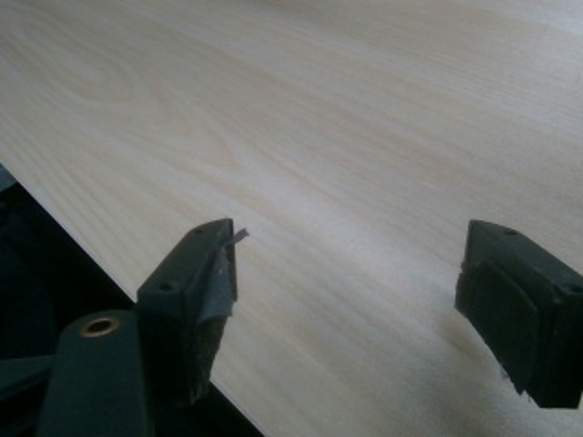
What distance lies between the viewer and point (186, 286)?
70 mm

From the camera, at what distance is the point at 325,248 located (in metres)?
0.136

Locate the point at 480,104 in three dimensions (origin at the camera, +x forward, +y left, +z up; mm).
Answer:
(151, -74, 45)

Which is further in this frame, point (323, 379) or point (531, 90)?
point (531, 90)

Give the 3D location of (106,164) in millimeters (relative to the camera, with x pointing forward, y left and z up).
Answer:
(178, 81, 24)

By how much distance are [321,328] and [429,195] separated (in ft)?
0.194

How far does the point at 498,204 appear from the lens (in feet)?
0.425

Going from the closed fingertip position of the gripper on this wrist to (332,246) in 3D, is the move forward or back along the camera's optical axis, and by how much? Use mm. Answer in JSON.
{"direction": "forward", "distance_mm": 24}

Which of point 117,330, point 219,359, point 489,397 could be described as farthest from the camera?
point 219,359

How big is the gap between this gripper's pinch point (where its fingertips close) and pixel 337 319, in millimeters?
27

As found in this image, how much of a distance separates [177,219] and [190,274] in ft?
0.281

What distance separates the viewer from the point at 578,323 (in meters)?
0.061

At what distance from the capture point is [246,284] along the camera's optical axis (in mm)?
135

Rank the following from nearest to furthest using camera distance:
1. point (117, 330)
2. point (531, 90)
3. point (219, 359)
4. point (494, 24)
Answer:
1. point (117, 330)
2. point (219, 359)
3. point (531, 90)
4. point (494, 24)

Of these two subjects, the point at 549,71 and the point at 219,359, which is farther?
the point at 549,71

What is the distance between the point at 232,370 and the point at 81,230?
3.45 inches

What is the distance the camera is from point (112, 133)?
0.188 meters

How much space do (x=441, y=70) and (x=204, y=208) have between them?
0.114 m

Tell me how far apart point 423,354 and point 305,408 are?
3.7 centimetres

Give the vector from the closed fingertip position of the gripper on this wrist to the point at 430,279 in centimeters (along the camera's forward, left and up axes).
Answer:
(1.1, -2.9, -1.3)

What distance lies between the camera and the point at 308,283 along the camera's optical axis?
0.131 m

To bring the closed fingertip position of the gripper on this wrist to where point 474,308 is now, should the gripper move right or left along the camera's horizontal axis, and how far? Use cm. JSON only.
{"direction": "right", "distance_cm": 2.6}

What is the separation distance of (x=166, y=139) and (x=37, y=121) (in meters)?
0.078

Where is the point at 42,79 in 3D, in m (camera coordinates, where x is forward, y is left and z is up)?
(0.222, 0.135, 0.076)

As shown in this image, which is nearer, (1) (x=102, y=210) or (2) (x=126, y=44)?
(1) (x=102, y=210)

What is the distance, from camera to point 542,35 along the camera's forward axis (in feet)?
0.530

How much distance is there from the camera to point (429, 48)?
0.172 m
